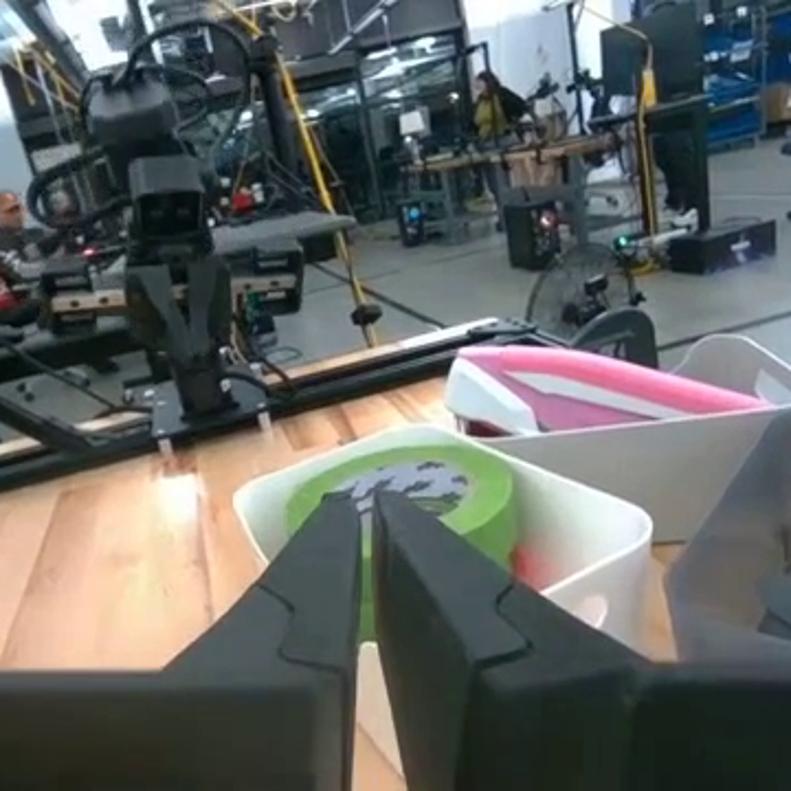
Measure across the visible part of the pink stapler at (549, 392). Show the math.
True size ≈ 16.2 cm
Opposite edges: (447, 392), (737, 392)
Apparent size = 737 − 447 = 290 px
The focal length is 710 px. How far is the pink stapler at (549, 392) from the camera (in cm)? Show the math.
Distance = focal length × true size / apparent size = 710 × 16.2 / 290 = 39.7 cm
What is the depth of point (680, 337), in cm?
321.8
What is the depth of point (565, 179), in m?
4.38
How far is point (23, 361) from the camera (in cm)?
118.0
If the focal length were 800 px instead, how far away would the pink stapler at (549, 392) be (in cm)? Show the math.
Distance = focal length × true size / apparent size = 800 × 16.2 / 290 = 44.7 cm
